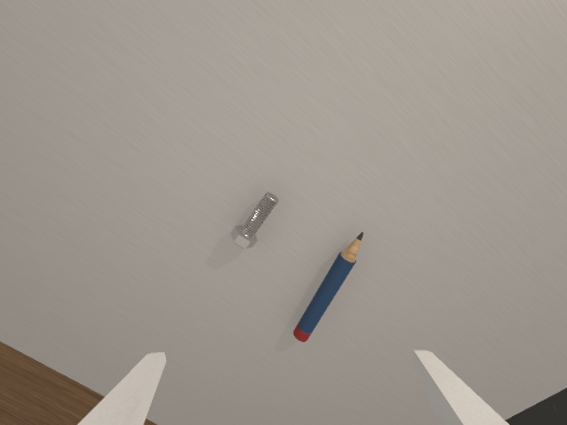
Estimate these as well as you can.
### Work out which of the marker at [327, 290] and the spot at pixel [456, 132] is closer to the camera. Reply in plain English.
The nearer one is the spot at pixel [456, 132].

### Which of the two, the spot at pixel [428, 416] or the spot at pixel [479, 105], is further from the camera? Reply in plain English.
It's the spot at pixel [428, 416].

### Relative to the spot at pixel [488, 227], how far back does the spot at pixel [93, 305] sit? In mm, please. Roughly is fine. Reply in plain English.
Roughly 47 mm.

